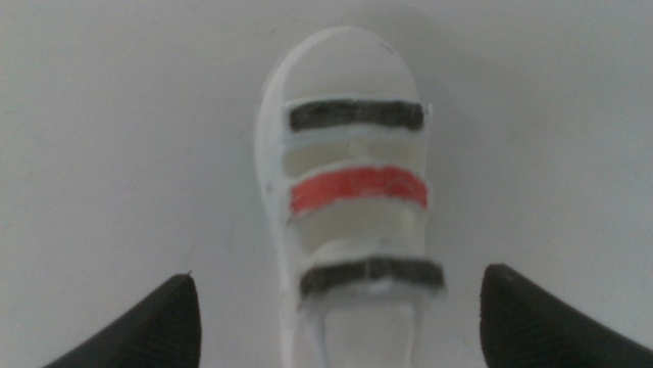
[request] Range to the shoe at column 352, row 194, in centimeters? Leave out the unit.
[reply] 13.8
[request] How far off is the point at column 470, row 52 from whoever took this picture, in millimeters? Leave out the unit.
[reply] 174
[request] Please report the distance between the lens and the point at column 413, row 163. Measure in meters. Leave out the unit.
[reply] 0.151
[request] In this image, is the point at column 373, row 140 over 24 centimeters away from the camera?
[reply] no
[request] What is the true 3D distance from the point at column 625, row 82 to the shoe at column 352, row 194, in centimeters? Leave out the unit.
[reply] 12.8
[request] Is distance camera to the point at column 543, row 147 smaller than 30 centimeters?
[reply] yes
